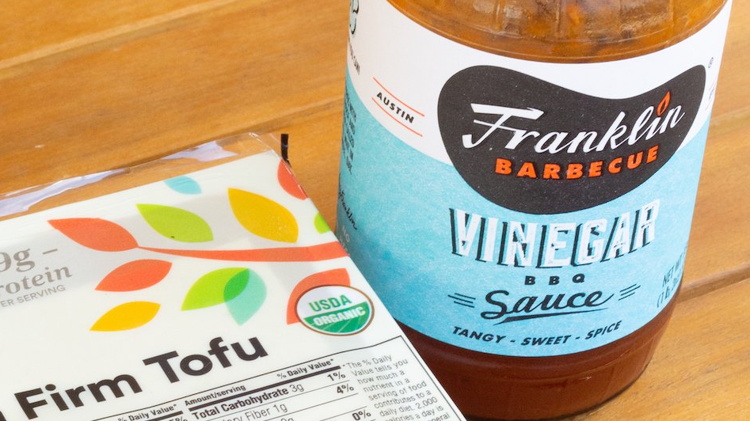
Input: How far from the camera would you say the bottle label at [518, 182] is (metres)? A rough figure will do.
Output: 0.51 m
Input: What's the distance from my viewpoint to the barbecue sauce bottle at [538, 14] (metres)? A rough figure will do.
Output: 0.49 m
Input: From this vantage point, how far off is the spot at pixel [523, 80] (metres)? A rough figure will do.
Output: 0.50 m
